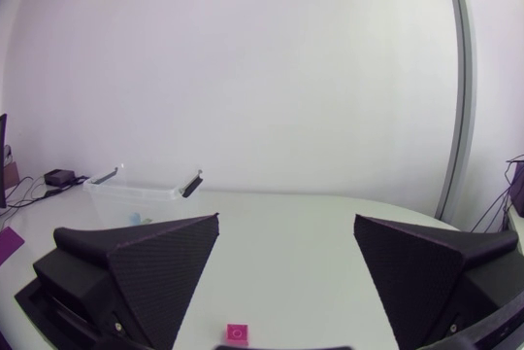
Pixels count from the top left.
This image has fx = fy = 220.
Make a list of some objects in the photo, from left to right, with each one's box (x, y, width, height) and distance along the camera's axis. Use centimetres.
clear plastic bin: [83, 164, 118, 64], 34.2 cm
pink square block: [226, 324, 22, 22], 24.8 cm

